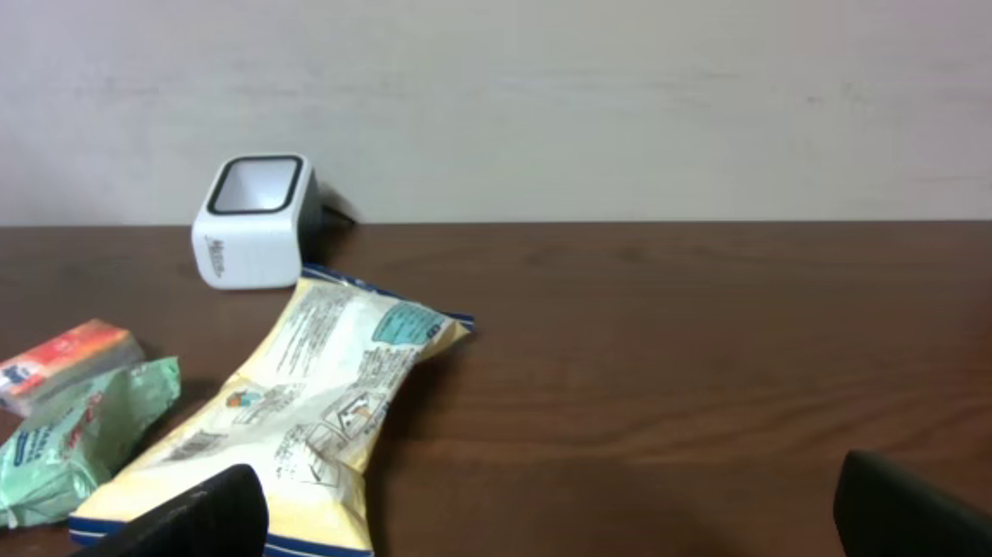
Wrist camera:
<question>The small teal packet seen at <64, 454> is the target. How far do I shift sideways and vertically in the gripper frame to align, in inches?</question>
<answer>9.3 inches left and 4.3 inches down.</answer>
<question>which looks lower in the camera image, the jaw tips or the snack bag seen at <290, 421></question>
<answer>The jaw tips.</answer>
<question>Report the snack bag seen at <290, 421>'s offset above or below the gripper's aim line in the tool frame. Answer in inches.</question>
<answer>4.0 inches down.</answer>
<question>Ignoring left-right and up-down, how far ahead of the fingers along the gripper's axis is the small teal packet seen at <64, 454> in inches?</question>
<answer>5.7 inches.</answer>
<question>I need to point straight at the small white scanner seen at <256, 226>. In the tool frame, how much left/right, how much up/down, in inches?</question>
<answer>9.3 inches left and 2.3 inches down.</answer>
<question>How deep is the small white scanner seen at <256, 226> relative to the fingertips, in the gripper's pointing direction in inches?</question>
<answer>14.7 inches.</answer>
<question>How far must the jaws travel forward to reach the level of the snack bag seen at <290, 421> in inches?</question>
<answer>6.4 inches.</answer>
